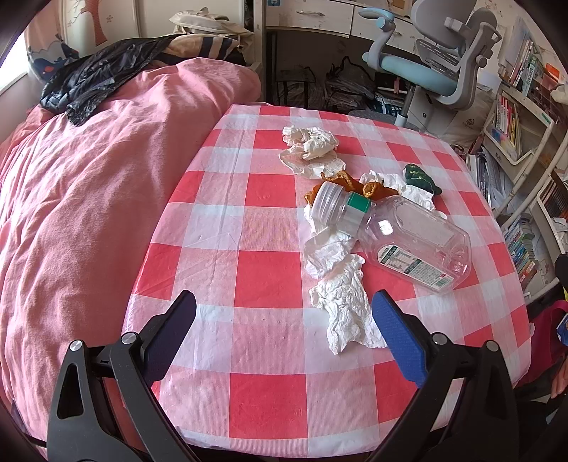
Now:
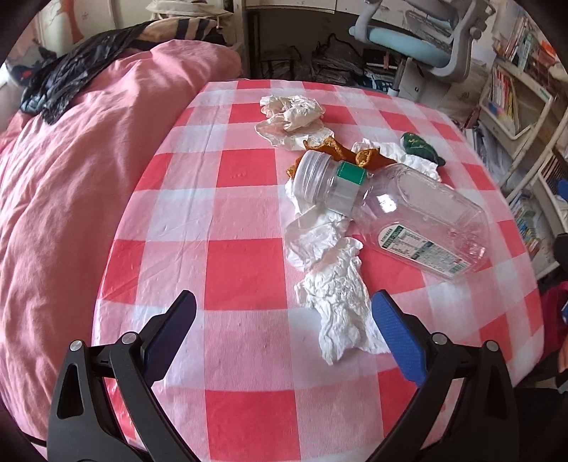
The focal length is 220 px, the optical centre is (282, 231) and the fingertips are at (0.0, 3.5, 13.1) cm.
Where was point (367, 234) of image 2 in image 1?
[369, 252]
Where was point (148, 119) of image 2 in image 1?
[179, 135]
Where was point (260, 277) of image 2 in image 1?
[281, 282]
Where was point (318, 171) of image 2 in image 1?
[332, 199]
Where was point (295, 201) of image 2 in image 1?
[312, 222]
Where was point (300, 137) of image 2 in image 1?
[317, 167]
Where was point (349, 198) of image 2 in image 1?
[355, 223]
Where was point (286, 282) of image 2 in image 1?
[303, 287]
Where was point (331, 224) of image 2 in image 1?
[340, 243]
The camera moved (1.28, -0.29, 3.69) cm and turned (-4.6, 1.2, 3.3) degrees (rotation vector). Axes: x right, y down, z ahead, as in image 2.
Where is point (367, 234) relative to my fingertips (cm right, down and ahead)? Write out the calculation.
Same point in image 1: (369, 252)
Lens distortion: small
Corrected for the turn = (369, 252) rotated by (4.6, -1.2, -3.3) degrees = (364, 229)
Disparity in y = 229 − 234 = -5 px, too small to triangulate
Estimated depth ≈ 14.9 cm
Right of the camera ≈ 6.1 cm
Down from the camera ≈ 0.2 cm
Offset = (right, down, depth) − fingertips = (6.1, 0.2, 14.9) − (0.0, 3.5, 13.1) = (6.1, -3.3, 1.8) cm
Between the fingers? no
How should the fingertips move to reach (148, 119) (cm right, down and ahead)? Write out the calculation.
Same point in image 1: (179, 135)
Lens distortion: too large to triangulate
Estimated depth ≈ 21.9 cm
Right of the camera ≈ -17.4 cm
Down from the camera ≈ -14.6 cm
Offset = (right, down, depth) − fingertips = (-17.4, -14.6, 21.9) − (0.0, 3.5, 13.1) = (-17.4, -18.1, 8.8) cm
Between the fingers? no
